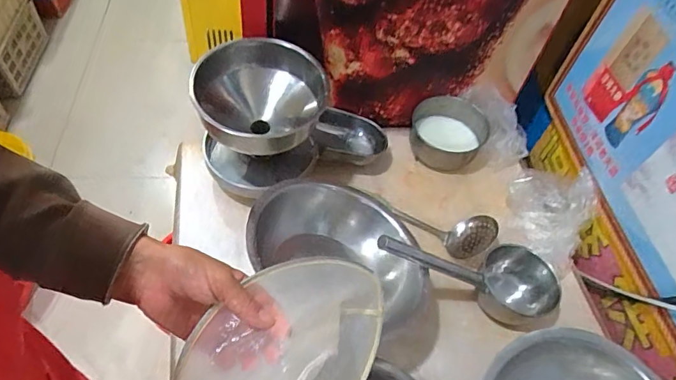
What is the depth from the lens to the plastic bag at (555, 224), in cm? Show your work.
Edges: (560, 175), (560, 280)
Real size parallel to the image plane ≈ 21.4 cm
Apparent size = 280 - 175 = 105 px
Focal length ≈ 470 px
Distance = focal length · real size / apparent size = 470 · 21.4 / 105 = 95.8 cm
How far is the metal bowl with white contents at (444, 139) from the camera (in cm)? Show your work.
Edges: (409, 135), (489, 135)
Real size parallel to the image plane ≈ 18.5 cm
Apparent size = 489 - 409 = 80 px
Distance = focal length · real size / apparent size = 470 · 18.5 / 80 = 108.7 cm
